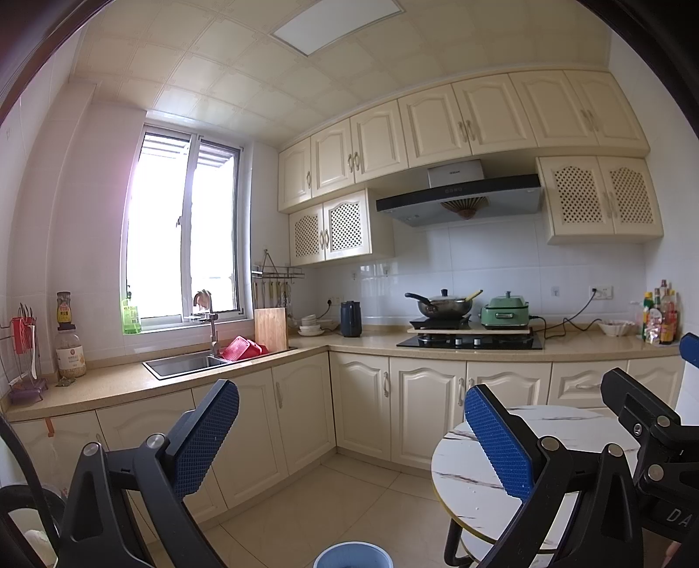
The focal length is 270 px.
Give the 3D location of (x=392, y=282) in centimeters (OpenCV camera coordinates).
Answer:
(34.5, -19.0, 208.0)

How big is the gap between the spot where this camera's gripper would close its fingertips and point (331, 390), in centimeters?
164.7

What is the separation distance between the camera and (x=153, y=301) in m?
1.428

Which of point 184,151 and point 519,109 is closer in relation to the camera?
point 519,109

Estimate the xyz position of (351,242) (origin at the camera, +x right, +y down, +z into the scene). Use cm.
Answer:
(3.5, -45.5, 191.3)

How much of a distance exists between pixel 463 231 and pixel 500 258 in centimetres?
31.1

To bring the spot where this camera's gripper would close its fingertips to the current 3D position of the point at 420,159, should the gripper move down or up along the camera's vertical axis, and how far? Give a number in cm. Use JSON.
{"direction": "up", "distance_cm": 91.1}

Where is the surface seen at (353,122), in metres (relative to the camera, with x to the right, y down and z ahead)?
(0.049, -1.331, 1.715)

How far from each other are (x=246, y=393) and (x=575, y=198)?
1960mm

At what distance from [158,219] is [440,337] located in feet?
6.097

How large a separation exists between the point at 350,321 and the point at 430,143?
1.253 metres

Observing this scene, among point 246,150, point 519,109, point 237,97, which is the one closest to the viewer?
point 519,109

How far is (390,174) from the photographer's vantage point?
62.94 inches

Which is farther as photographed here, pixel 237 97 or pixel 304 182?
pixel 304 182

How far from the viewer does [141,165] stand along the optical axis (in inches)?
52.55

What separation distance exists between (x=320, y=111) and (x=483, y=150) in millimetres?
1173

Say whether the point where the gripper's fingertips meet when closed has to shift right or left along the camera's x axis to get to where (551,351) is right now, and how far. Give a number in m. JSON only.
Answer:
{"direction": "right", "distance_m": 0.946}

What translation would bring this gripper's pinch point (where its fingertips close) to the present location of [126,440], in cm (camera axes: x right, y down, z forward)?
(-80.8, 44.7, 58.9)

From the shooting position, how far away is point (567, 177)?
1.072m

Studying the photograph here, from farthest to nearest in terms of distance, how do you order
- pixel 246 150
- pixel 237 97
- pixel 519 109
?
pixel 246 150 > pixel 237 97 > pixel 519 109

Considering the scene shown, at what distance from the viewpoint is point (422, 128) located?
4.674 feet

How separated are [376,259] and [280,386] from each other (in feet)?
4.009

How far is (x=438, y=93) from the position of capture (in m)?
1.332

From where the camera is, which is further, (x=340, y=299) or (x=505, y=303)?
(x=340, y=299)

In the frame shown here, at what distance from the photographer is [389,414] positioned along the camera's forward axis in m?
1.553

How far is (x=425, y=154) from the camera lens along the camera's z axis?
4.714 feet

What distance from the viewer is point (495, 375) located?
1199 millimetres
